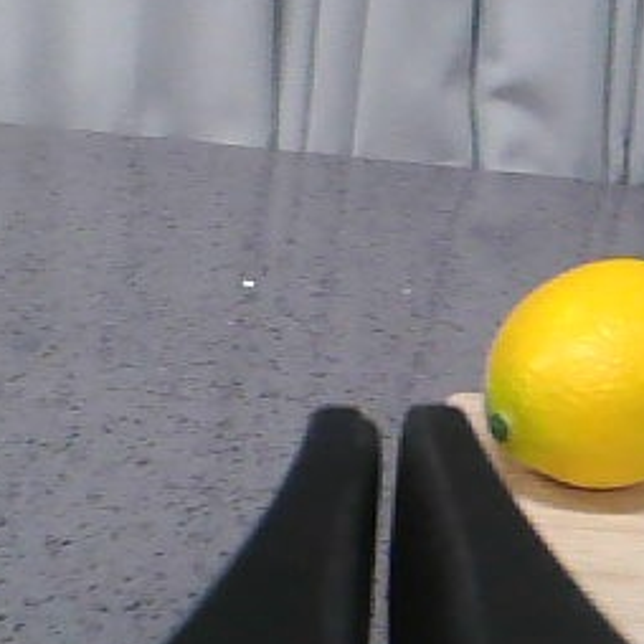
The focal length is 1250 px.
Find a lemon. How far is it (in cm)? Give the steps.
Pixel: (612, 361)
Edges: (611, 259), (611, 488)
Apparent size = 488 - 259 = 229 px
Physical size ≈ 6.9 cm
Depth = focal length * physical size / apparent size = 1250 * 6.9 / 229 = 37.7 cm
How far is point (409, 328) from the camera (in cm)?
53.5
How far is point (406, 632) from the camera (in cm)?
9.5
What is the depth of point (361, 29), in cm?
73.0
